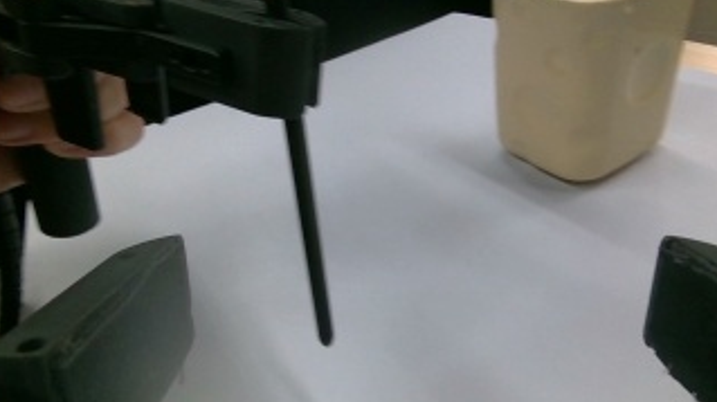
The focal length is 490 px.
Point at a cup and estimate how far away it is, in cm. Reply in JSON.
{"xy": [587, 46], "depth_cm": 23.4}
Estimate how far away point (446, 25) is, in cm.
57.3
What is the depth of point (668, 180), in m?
0.281
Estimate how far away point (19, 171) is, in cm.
19.4
